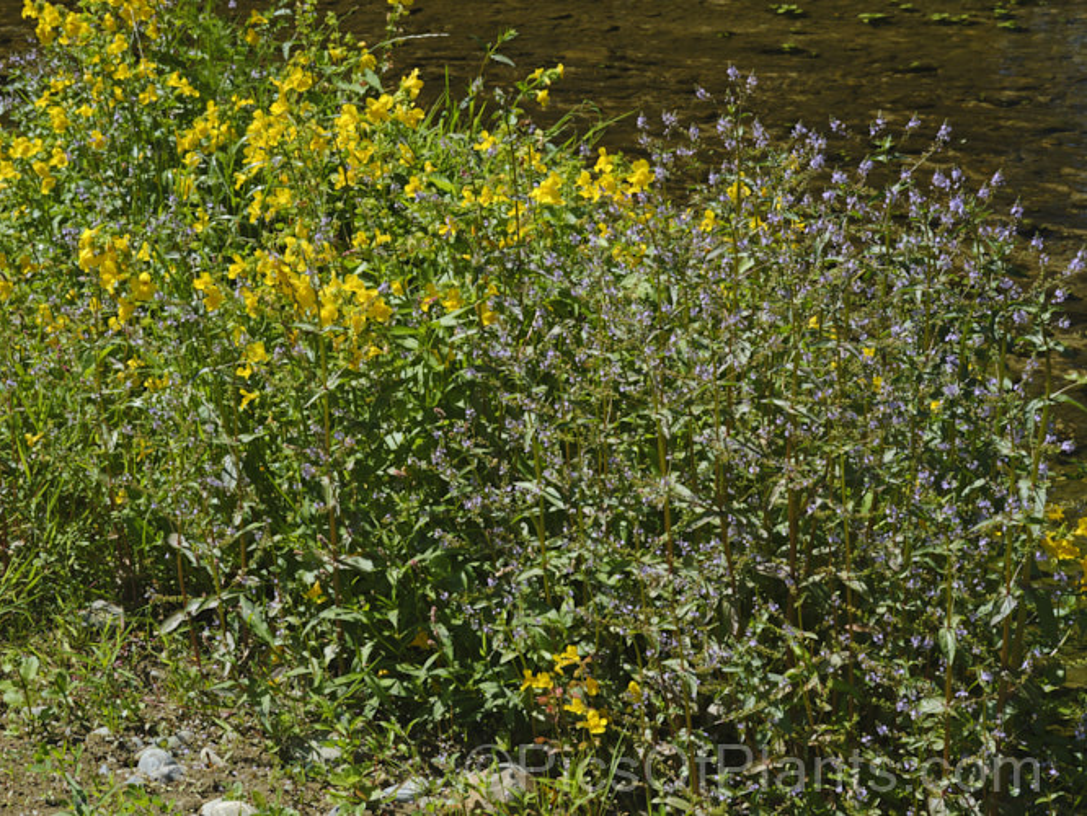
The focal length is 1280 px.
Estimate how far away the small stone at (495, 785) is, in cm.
291.0
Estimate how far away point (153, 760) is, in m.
2.971
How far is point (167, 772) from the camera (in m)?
2.934
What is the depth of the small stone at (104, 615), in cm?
340.0
